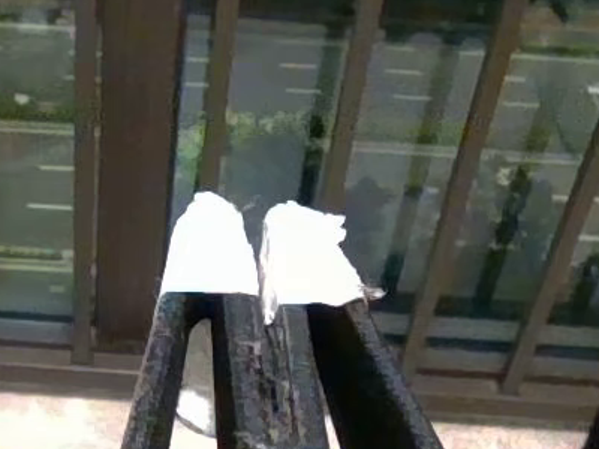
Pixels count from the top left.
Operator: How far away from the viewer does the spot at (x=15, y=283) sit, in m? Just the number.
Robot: 1.06
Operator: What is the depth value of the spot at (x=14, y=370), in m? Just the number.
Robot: 1.05
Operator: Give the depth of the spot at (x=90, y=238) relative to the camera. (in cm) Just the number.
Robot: 100
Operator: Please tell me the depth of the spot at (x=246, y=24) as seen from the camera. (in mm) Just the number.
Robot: 884
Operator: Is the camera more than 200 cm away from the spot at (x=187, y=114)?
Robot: No
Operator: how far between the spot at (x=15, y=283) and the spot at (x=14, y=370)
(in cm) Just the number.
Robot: 10
